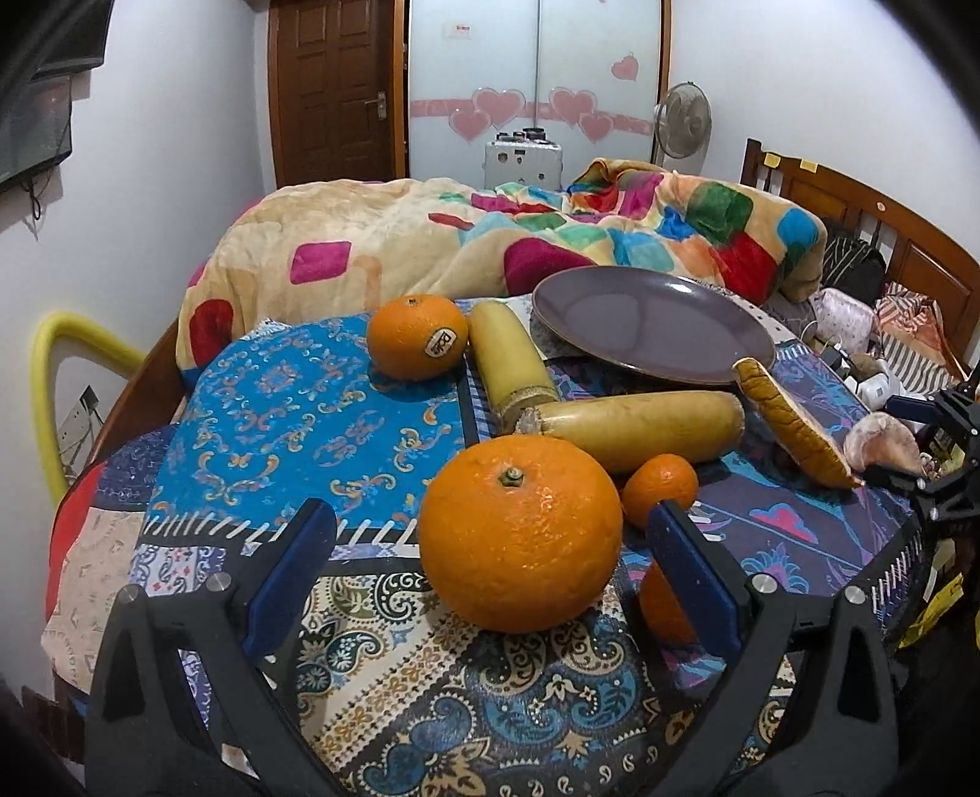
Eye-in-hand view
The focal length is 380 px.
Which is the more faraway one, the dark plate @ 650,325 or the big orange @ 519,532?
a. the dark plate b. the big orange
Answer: a. the dark plate
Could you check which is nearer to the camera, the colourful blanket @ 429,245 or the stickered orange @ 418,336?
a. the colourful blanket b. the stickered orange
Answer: b. the stickered orange
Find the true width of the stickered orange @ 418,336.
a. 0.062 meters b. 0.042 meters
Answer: a. 0.062 meters
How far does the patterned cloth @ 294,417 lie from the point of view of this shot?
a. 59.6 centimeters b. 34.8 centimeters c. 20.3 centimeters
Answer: c. 20.3 centimeters
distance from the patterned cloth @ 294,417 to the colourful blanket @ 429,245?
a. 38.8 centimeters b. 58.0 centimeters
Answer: a. 38.8 centimeters
